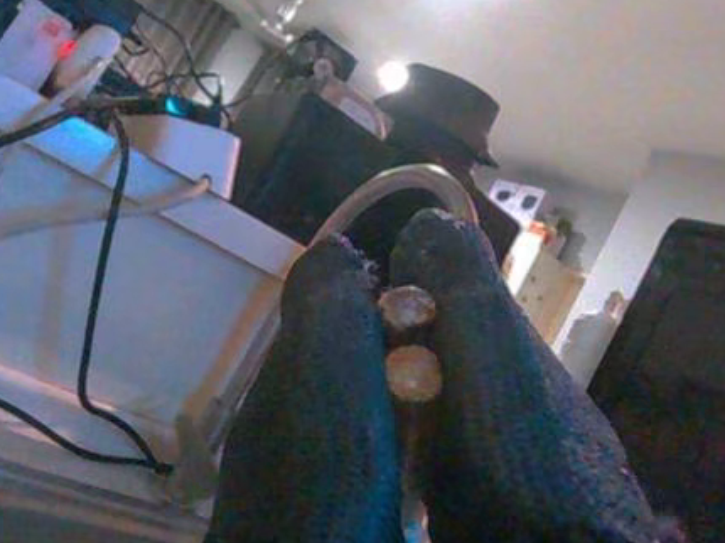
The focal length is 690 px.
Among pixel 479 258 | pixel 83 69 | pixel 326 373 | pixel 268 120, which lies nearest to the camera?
pixel 326 373

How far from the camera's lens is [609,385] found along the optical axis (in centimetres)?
67.7

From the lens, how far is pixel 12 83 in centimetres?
45.7

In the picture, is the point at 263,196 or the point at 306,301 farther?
the point at 263,196

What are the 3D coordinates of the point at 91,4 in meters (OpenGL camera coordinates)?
(-0.213, 0.209, -0.516)

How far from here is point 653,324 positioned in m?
0.665

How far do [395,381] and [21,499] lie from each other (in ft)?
1.607

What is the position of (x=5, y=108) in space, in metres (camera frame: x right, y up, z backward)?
(-0.248, 0.112, -0.459)

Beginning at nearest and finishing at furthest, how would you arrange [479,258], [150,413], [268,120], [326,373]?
[326,373] → [479,258] → [150,413] → [268,120]

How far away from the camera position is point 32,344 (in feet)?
1.780

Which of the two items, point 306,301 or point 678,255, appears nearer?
point 306,301

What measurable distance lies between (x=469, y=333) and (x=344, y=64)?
0.773 meters

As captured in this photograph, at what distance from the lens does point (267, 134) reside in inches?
28.64

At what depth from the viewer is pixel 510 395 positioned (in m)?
0.067

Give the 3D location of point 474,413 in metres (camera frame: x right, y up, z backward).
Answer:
(0.010, -0.013, -0.066)

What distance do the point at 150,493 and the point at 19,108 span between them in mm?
321

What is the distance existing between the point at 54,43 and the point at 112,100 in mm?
72

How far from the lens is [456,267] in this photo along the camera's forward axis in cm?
8.7

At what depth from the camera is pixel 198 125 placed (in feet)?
1.688

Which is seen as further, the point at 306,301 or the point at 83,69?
the point at 83,69

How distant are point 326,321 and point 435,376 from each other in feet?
0.043

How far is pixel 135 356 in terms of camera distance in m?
0.581

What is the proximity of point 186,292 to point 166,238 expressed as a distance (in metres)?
0.053
